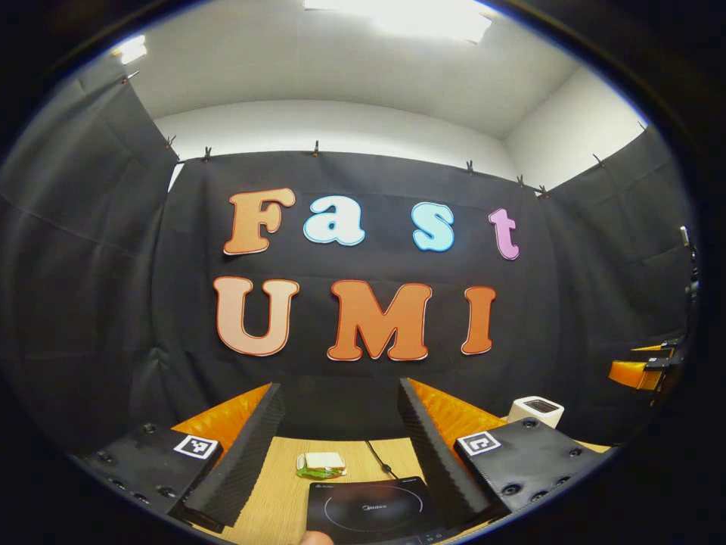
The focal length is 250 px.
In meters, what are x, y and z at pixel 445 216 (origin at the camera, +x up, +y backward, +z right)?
(0.259, -0.943, 0.346)

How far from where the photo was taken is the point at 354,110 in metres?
1.828

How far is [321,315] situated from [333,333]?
0.080 metres

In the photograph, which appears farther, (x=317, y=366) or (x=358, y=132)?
(x=358, y=132)

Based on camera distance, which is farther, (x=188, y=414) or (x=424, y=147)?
(x=424, y=147)

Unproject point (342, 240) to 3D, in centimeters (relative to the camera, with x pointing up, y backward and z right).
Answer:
(13.2, -86.5, -7.1)

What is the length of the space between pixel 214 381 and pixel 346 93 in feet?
9.415

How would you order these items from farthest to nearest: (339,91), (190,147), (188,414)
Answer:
(339,91) → (190,147) → (188,414)

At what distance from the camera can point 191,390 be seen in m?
0.624

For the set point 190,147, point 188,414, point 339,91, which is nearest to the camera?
point 188,414

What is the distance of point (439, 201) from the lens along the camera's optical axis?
38.13 inches

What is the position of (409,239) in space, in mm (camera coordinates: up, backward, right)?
(140, -897, 178)

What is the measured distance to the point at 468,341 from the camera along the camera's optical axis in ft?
2.756

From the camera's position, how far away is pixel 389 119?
1861 mm

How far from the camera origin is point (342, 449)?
1.997 ft

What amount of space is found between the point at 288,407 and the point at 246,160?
120.6cm

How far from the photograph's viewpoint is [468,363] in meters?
0.825

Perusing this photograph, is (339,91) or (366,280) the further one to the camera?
(339,91)

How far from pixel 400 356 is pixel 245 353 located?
0.535 m

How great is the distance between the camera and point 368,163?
996 mm

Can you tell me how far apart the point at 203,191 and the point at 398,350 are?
3.593 feet

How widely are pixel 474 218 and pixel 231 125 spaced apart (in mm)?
2168

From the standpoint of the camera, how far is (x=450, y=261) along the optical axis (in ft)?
2.921
